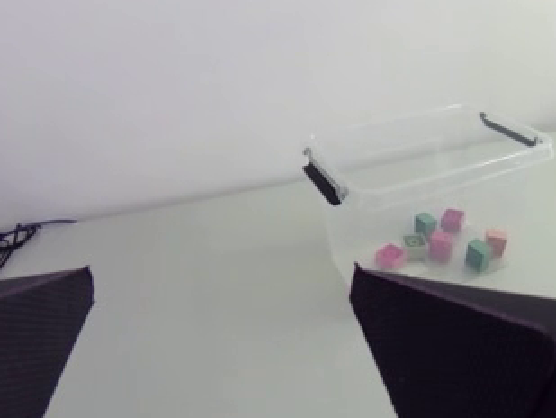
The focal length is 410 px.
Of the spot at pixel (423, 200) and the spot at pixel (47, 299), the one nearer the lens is the spot at pixel (47, 299).
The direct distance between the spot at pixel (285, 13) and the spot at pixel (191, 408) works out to 63.5cm.
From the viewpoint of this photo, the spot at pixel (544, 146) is 39.8cm away.
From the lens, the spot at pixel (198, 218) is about 72.7cm away.
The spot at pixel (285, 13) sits 67.2cm from the camera.
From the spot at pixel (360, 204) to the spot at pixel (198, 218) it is 42.3cm.
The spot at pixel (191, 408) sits 37.8cm from the camera.
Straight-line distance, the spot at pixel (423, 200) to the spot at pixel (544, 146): 17.9cm.
